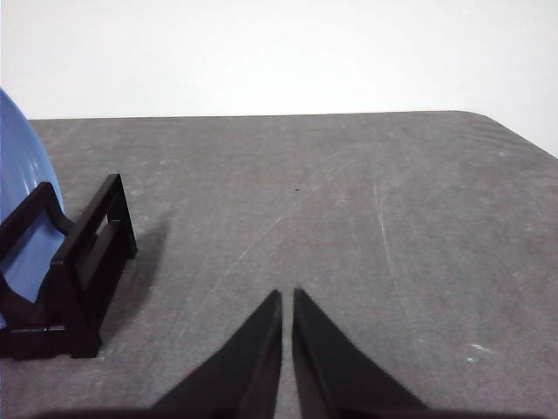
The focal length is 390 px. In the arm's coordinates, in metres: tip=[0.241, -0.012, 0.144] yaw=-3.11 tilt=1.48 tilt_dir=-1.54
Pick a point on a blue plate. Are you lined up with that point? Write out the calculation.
Blue plate: pixel (28, 166)
Going straight down, the gripper lands: below the image
Offset right in the image ≈ -0.209 m
Offset up in the image ≈ 0.204 m
Image right, in the arm's axes = (cos(yaw), sin(yaw)) = (cos(-3.11), sin(-3.11)) = (-1.000, -0.032)
Image up, in the arm's axes = (-sin(yaw), cos(yaw)) = (0.032, -1.000)
Move = offset right · image right + offset up · image up = -0.209 · (-1.000, -0.032) + 0.204 · (0.032, -1.000) = (0.216, -0.197) m
Goal = tip + move = (0.241, -0.012) + (0.216, -0.197) = (0.457, -0.209) m
Distance to move = √(0.216² + (-0.197)²) = 0.292 m
Lined up (within 0.02 m)? 0.292 ≥ 0.02, so no
